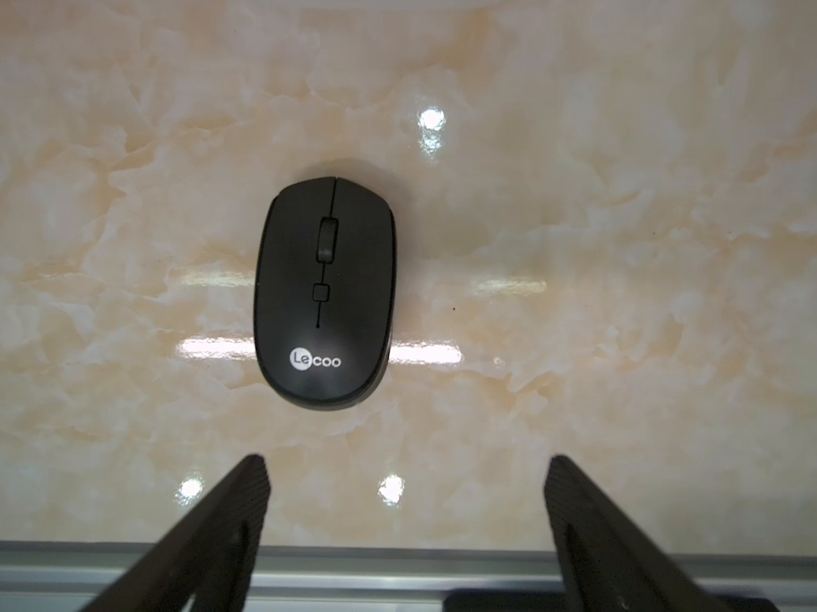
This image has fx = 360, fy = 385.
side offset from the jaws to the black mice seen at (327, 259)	33 mm left.
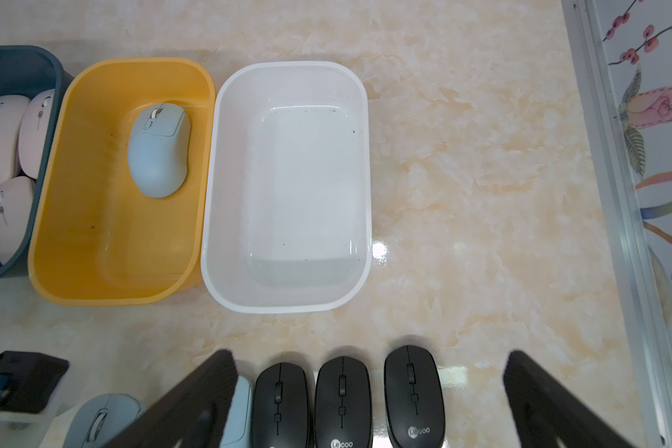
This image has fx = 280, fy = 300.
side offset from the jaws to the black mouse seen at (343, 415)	27 mm left.
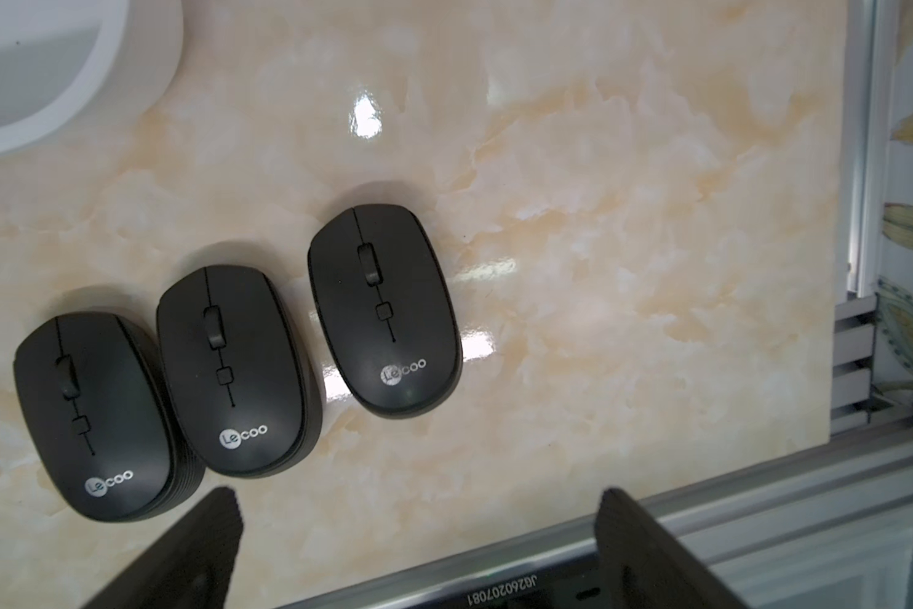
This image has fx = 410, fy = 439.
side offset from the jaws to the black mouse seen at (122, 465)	128 mm left.
